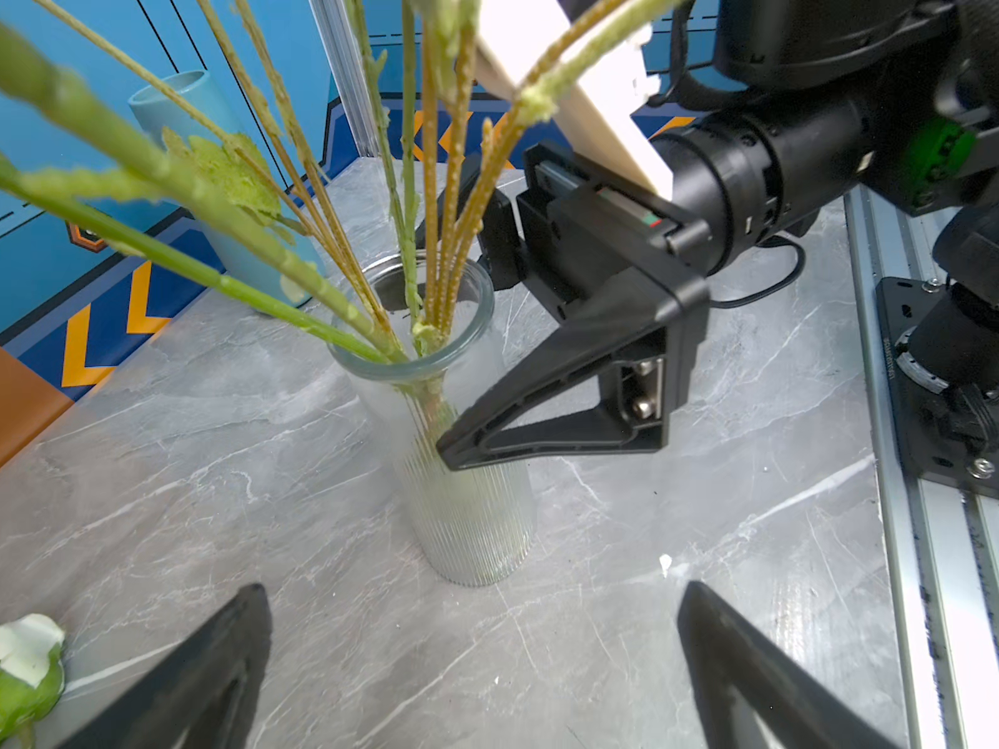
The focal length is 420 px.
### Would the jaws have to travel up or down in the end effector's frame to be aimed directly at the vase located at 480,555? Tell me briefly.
It's down in the gripper's frame.

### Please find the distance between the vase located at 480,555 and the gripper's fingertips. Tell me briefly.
It measures 17.2 cm.

